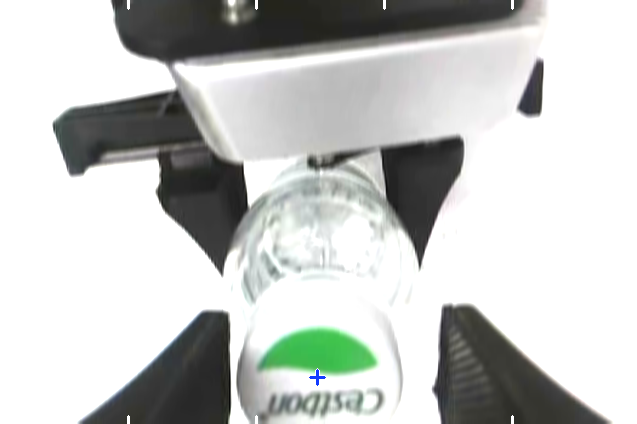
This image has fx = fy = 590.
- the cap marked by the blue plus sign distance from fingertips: 1.4 centimeters.
